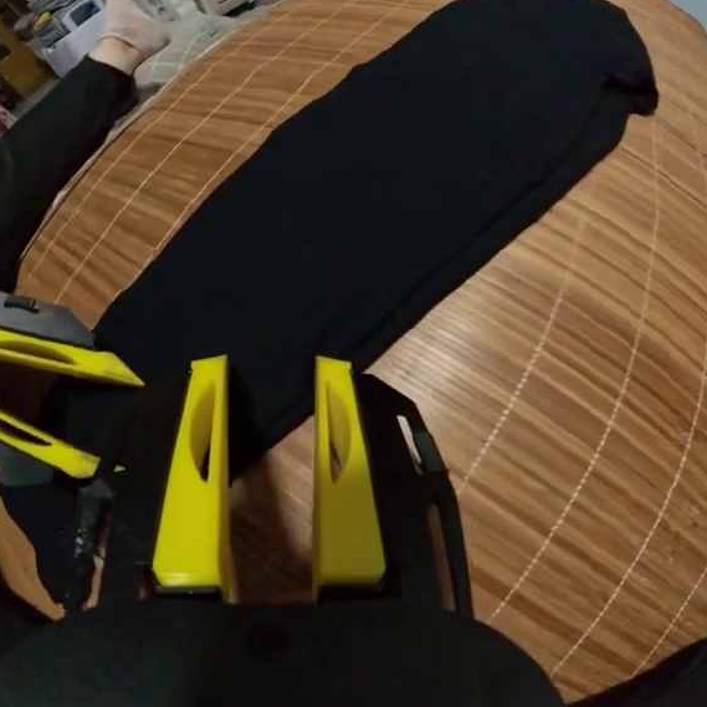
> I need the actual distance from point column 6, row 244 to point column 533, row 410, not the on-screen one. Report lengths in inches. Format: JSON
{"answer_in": 19.8}
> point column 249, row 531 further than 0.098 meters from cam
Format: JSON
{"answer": true}
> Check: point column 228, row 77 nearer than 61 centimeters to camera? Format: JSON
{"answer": true}
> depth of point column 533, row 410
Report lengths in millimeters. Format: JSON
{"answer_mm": 181}
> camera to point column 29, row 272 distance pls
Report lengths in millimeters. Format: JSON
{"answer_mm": 256}
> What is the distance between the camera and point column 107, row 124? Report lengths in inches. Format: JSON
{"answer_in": 14.5}
